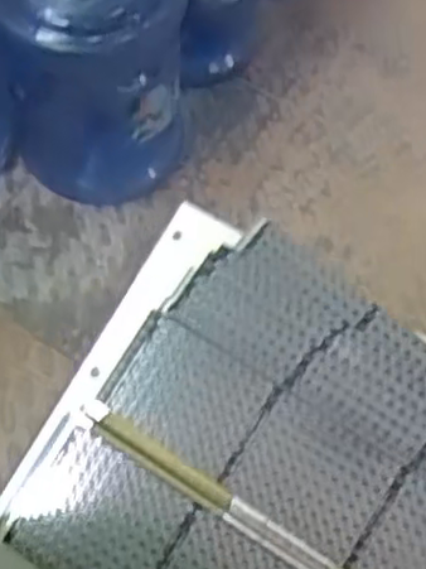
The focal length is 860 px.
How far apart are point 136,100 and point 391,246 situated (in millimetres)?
470

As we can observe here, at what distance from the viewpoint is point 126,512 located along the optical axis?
2.092ft

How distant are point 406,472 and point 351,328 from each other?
0.11 metres

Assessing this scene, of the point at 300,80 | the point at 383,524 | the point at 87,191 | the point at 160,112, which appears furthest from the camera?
the point at 300,80

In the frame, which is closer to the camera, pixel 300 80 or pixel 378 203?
pixel 378 203

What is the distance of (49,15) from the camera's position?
104.2cm

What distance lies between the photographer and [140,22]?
1.09m

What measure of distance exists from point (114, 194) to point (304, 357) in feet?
2.56

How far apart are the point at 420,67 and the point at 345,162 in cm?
30.6

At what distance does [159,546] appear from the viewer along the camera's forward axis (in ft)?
2.07

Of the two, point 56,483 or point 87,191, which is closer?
point 56,483

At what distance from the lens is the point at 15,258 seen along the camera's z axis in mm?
1318

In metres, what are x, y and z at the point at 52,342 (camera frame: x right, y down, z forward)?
(-0.235, 0.085, 1.262)

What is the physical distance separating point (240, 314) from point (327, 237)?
0.69 meters

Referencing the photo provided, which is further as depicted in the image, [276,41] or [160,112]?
[276,41]

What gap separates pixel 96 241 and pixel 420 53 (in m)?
0.75

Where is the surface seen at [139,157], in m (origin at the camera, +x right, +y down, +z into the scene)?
(-0.118, -0.203, 1.372)

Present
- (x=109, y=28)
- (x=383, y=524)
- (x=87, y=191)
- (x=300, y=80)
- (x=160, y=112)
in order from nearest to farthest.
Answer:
(x=383, y=524) → (x=109, y=28) → (x=160, y=112) → (x=87, y=191) → (x=300, y=80)

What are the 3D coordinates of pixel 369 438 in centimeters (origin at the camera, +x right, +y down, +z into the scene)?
(11.8, 11.5, 64.7)

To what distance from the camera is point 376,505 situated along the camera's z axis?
633mm

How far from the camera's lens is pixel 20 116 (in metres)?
1.25

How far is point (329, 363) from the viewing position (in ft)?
2.18

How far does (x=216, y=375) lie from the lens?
0.67m
